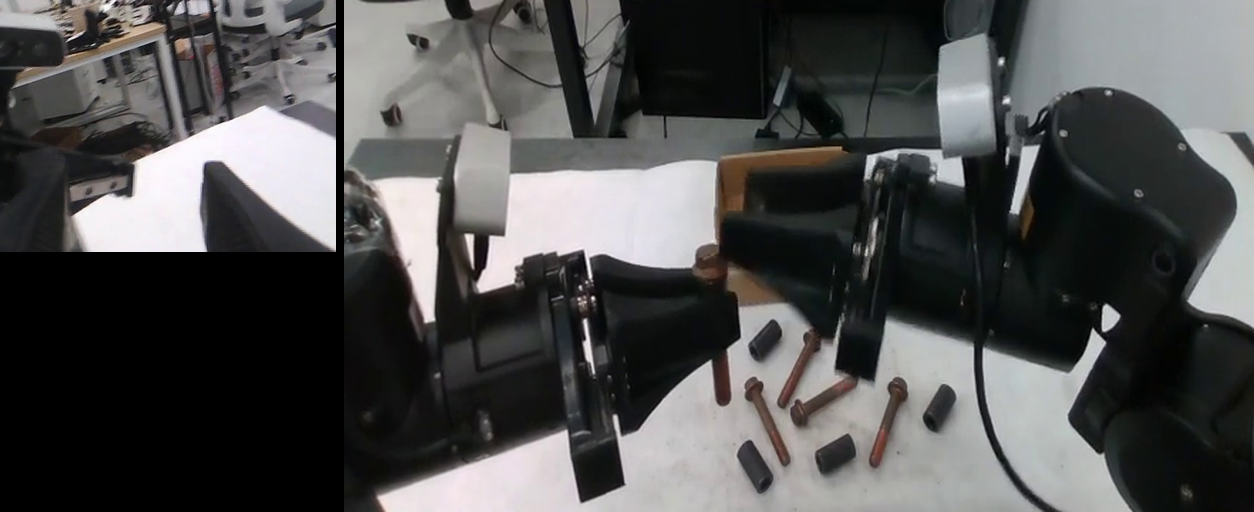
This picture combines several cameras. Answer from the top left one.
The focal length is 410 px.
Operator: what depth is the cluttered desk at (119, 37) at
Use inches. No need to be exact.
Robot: approx. 70 inches
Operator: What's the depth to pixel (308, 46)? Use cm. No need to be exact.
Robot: approx. 315 centimeters
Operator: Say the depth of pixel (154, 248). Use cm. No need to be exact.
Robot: approx. 53 centimeters
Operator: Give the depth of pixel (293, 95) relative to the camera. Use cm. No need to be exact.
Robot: approx. 242 centimeters
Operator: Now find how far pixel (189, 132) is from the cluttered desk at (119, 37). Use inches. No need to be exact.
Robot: approx. 27 inches
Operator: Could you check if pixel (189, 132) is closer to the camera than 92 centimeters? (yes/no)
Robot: no
